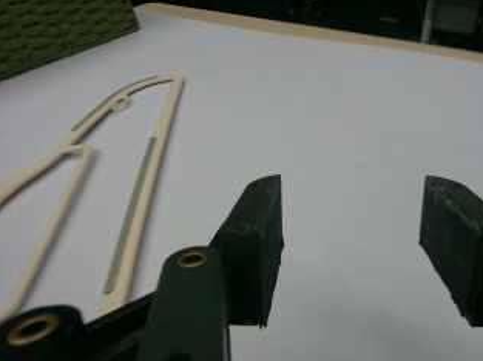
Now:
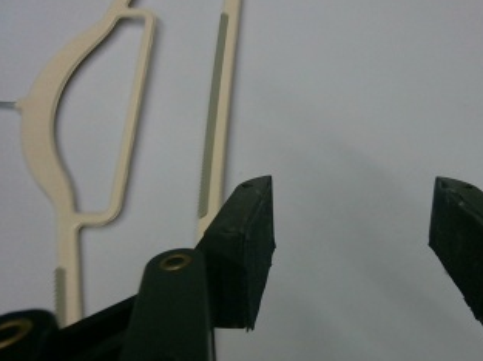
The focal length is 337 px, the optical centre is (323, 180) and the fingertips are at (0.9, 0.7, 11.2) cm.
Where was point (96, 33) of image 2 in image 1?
[37, 166]
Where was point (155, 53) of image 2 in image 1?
[88, 173]
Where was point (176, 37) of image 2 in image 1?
[110, 160]
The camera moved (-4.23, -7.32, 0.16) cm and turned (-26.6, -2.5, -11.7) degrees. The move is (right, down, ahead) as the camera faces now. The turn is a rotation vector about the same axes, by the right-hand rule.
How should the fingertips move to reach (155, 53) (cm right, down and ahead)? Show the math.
Same point in image 1: (88, 173)
Lens distortion: small
Corrected for the turn = (88, 173) rotated by (26.6, 2.5, 11.7) degrees = (97, -50)
Disparity in y = -50 - 53 = -103 px
Pixels from centre = -50 - 180 = -230 px
Depth = (focal length * move down - pixels from centre * move ahead) / disparity = (337 * (-7.32) - (-230) * 0.16) / (-103) = (-2466.84 - (-36.8)) / (-103) = -2430.04 / (-103) = 23.6 cm
Right of the camera ≈ -11.9 cm
Down from the camera ≈ -9.0 cm
From the fingertips = (right, down, depth) - fingertips = (-11.9, -9.0, 23.6) - (0.9, 0.7, 11.2) = (-12.8, -9.7, 12.4) cm
Between the fingers? no
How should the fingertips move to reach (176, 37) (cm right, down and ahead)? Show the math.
Same point in image 1: (110, 160)
Lens distortion: small
Corrected for the turn = (110, 160) rotated by (26.6, 2.5, 11.7) degrees = (120, -63)
Disparity in y = -63 - 37 = -100 px
Pixels from centre = -63 - 180 = -243 px
Depth = (focal length * move down - pixels from centre * move ahead) / disparity = (337 * (-7.32) - (-243) * 0.16) / (-100) = (-2466.84 - (-38.88)) / (-100) = -2427.96 / (-100) = 24.3 cm
Right of the camera = (x - centre x) * depth / focal length = (176 - 323) * 24.3 / 337 = -10.6 cm
Down from the camera = (y - centre y) * depth / focal length = (37 - 180) * 24.3 / 337 = -10.3 cm
From the fingertips = (right, down, depth) - fingertips = (-10.6, -10.3, 24.3) - (0.9, 0.7, 11.2) = (-11.5, -11.0, 13.1) cm
Between the fingers? no
